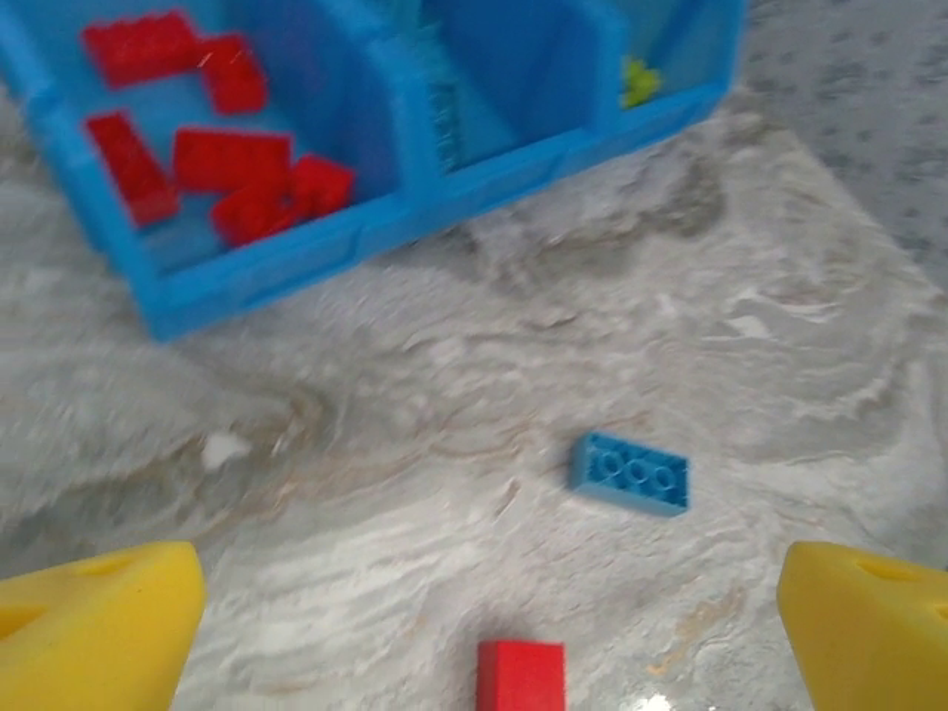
Want the loose blue lego seen at (630, 473) closer to the image centre? Push it from which side, left or right? -> right
Viewed upside down, would the loose blue lego seen at (630, 473) look lower in the photo than the loose red lego seen at (520, 674)? -> yes
